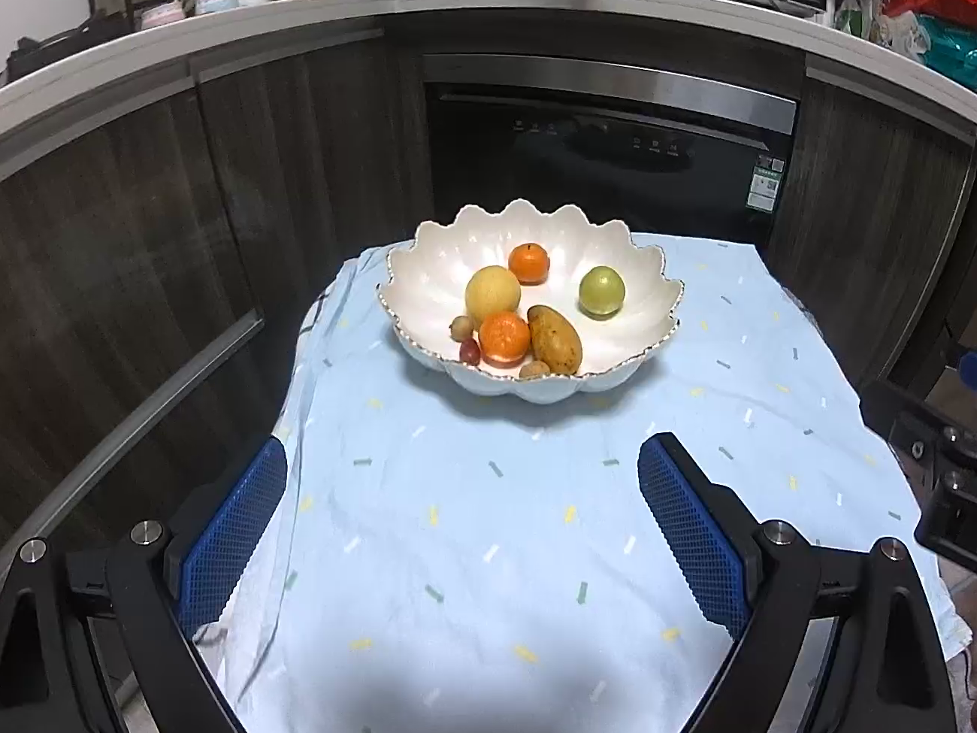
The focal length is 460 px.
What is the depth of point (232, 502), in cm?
7.9
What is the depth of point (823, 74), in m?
0.408
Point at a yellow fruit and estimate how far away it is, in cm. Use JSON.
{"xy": [494, 291], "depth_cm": 42.3}
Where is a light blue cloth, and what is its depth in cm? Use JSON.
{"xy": [461, 589], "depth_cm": 25.4}
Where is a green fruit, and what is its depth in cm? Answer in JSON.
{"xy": [603, 291], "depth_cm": 43.6}
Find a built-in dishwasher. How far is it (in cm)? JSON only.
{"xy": [648, 149], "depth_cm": 60.8}
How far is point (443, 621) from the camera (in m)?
0.236
